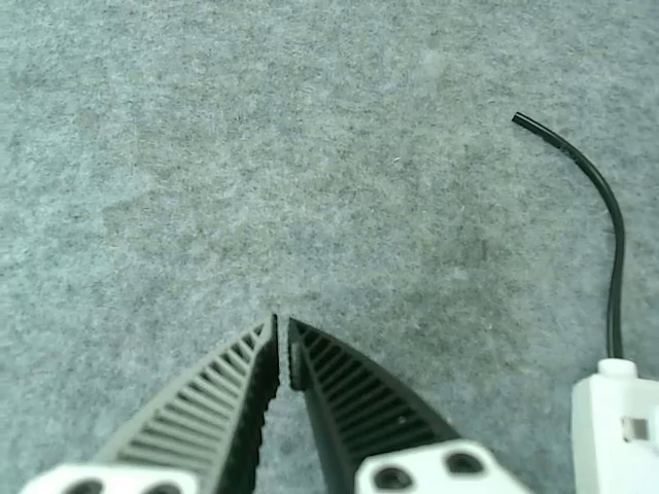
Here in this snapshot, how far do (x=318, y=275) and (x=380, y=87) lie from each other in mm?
102

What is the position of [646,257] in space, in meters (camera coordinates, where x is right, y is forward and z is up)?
(0.131, 0.191, -0.004)

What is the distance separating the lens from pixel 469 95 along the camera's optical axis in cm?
22.5

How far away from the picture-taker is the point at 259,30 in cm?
23.8

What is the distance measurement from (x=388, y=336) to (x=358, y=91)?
120 millimetres

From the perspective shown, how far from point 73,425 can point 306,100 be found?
0.530 ft

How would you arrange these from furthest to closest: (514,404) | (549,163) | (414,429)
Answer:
(549,163)
(514,404)
(414,429)

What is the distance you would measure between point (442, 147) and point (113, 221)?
0.471ft

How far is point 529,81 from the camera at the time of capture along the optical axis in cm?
23.1

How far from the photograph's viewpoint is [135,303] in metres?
0.172

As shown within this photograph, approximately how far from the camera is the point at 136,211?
0.189 metres

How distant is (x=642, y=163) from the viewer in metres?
0.212

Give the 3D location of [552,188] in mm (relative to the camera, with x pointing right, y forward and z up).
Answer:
(98, 204, 26)

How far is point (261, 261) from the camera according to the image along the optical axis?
182 mm

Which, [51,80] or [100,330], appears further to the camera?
[51,80]

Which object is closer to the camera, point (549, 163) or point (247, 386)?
point (247, 386)

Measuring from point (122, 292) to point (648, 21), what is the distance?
304 millimetres

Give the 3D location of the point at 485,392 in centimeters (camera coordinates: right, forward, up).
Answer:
(5.6, 16.4, -5.1)

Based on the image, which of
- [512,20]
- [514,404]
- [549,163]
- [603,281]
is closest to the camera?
[514,404]

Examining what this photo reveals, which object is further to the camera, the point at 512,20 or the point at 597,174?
the point at 512,20

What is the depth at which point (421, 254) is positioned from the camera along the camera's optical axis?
0.186m

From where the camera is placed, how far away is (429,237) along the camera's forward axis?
190 millimetres

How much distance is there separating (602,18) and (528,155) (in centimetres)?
11.3
